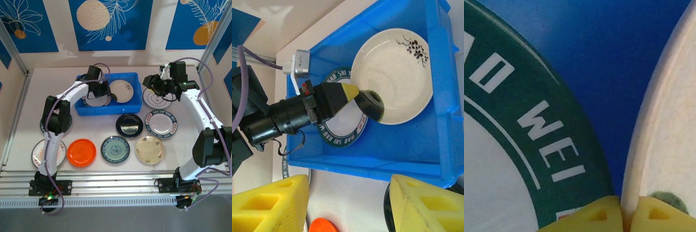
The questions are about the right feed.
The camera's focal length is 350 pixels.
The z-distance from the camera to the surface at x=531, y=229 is 11 cm.
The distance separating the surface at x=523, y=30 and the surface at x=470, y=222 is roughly 6 cm.
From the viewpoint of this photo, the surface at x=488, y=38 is 9 cm away.
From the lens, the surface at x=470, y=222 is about 10 cm away.
